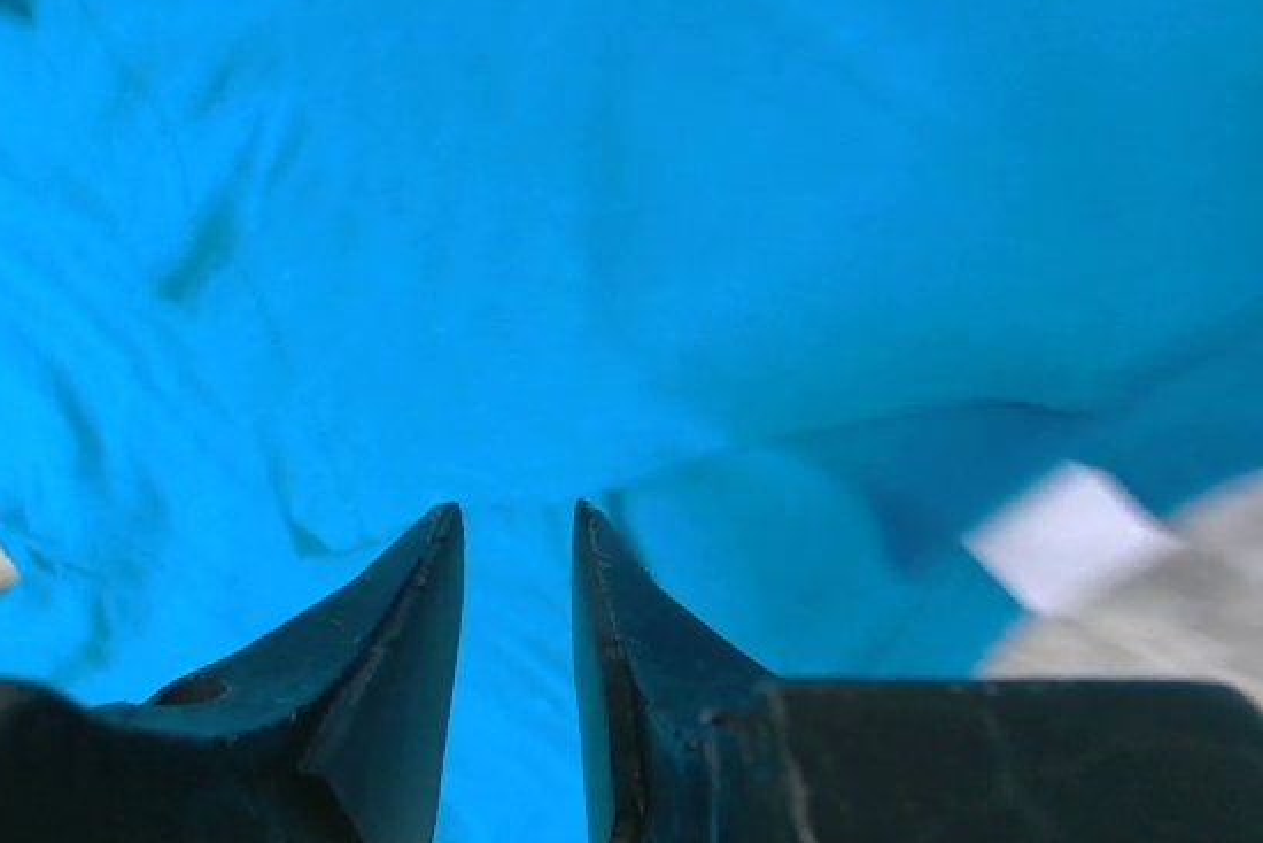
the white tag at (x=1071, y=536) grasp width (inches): 1.1
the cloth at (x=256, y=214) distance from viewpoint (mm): 208
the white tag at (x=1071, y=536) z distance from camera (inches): 6.5
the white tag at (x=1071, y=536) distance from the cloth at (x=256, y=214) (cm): 18.2
